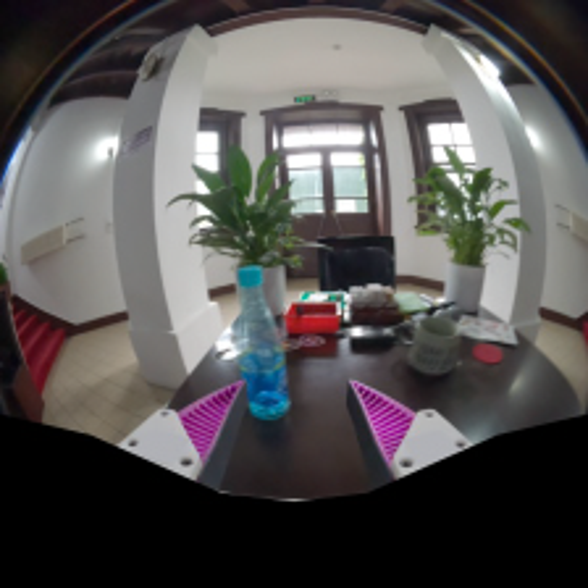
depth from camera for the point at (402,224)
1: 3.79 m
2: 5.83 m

1

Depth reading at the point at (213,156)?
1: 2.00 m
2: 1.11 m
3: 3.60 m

3

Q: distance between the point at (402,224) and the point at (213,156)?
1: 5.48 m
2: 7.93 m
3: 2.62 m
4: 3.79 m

4

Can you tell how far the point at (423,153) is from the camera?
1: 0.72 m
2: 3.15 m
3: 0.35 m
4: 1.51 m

2

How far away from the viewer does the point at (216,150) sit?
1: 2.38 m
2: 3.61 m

2

